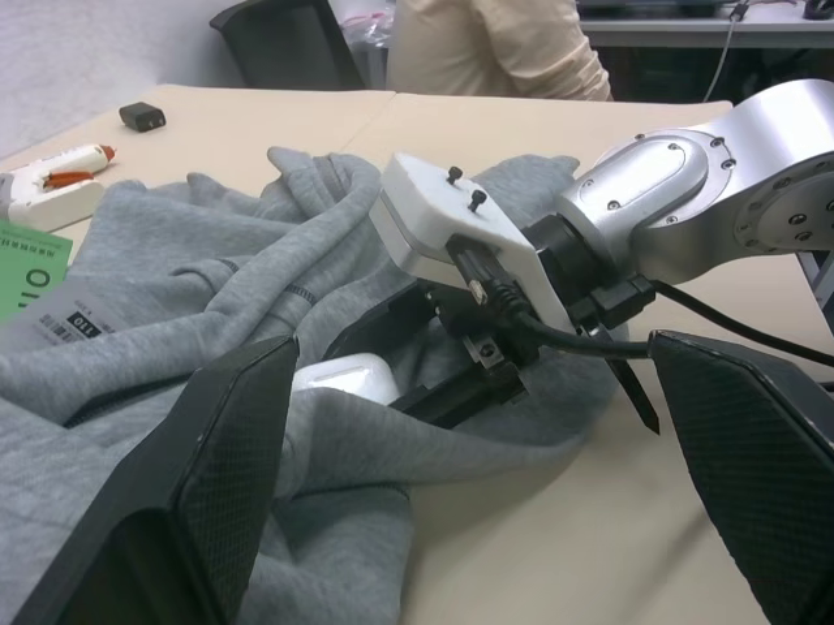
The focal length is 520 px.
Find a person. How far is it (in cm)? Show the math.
Pixel: (497, 47)
Edges: (389, 43), (595, 51)
Size in the image = sqrt((595 - 389)**2 + (51 - 43)**2) = 206 px
Actual size ~ 34.0 cm
Distance from the camera = focal length * actual size / size in the image = 520 * 34.0 / 206 = 85.8 cm
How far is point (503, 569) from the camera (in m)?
0.20
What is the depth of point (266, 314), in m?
0.27
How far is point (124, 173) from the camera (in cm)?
54.0
